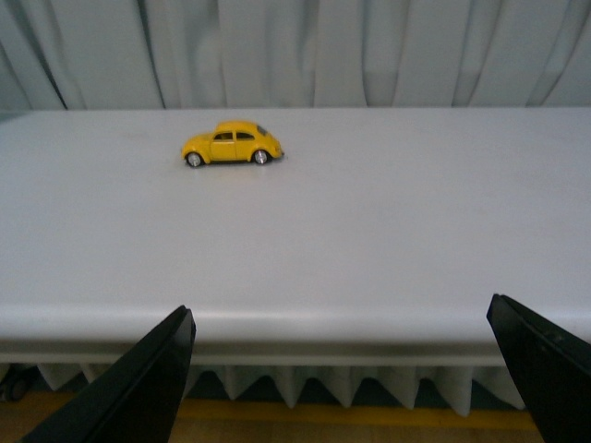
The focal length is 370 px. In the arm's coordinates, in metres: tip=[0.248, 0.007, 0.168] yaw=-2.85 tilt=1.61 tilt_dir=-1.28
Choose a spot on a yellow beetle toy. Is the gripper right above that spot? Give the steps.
Yellow beetle toy: pixel (233, 143)
Going straight down, the gripper lands: below the image
Gap right in the image ≈ -0.087 m
Gap up in the image ≈ 0.372 m
Image right, in the arm's axes = (cos(yaw), sin(yaw)) = (cos(-2.85), sin(-2.85)) = (-0.958, -0.287)
Image up, in the arm's axes = (-sin(yaw), cos(yaw)) = (0.287, -0.958)
Move = gap right * image right + gap up * image up = -0.087 * (-0.958, -0.287) + 0.372 * (0.287, -0.958) = (0.190, -0.331) m
New position = tip + move = (0.248, 0.007) + (0.190, -0.331) = (0.438, -0.324) m
Distance to move = sqrt(0.190^2 + (-0.331)^2) = 0.382 m
Lined up (within 0.02 m)? 0.382 >= 0.02, so no
